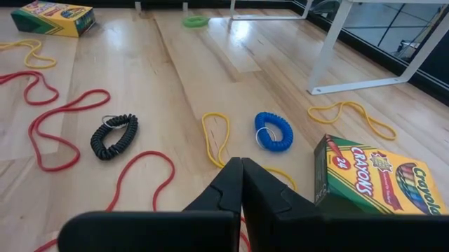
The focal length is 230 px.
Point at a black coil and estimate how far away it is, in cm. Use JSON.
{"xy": [106, 154], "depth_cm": 20.6}
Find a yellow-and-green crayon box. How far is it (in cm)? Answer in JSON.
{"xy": [52, 18], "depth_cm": 36.1}
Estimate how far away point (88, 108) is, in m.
0.257
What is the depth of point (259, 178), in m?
0.080
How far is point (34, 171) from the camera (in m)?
0.193
